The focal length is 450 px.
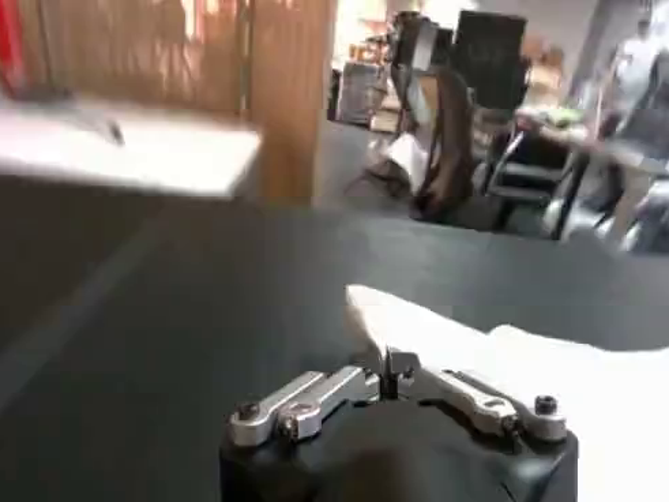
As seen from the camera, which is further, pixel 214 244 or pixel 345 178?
pixel 345 178

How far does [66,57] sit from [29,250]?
1022 mm

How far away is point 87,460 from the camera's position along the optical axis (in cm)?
22.8

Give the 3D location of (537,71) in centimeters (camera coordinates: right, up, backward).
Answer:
(294.3, 259.6, -632.1)

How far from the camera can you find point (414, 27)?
282.9 cm

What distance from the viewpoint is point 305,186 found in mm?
1073

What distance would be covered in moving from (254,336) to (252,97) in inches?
41.36

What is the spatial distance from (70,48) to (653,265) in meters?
1.371

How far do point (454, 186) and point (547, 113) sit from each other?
949 mm

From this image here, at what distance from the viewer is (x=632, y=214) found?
1675 mm

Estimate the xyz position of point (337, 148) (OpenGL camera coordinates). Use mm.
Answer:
(37, 1115, -4909)

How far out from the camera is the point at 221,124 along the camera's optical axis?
1104 mm

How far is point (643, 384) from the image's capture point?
0.335 metres

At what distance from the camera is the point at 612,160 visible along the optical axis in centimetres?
157.0

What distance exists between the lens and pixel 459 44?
2.118 meters

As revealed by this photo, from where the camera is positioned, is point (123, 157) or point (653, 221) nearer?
point (123, 157)

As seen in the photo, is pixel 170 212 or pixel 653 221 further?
pixel 653 221
